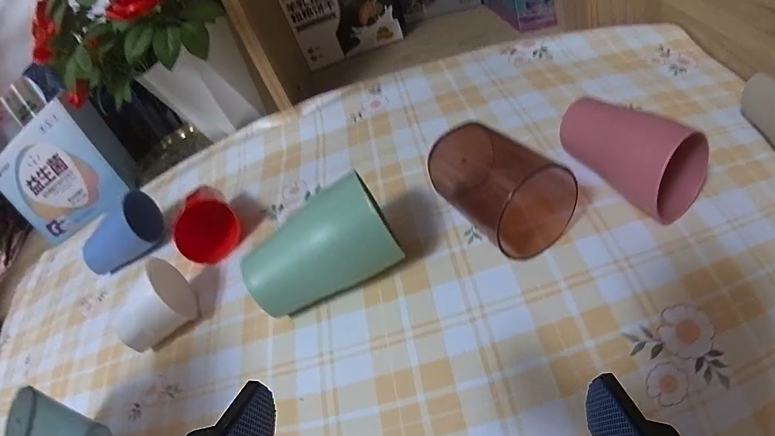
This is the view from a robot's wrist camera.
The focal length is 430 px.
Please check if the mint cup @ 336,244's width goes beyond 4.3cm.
yes
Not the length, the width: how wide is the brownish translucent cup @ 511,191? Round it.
6cm or so.
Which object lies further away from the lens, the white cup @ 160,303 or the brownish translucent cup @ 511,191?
The white cup is further.
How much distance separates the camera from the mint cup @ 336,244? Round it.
The depth is 27cm.
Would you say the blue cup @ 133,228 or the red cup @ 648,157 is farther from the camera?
I think the blue cup.
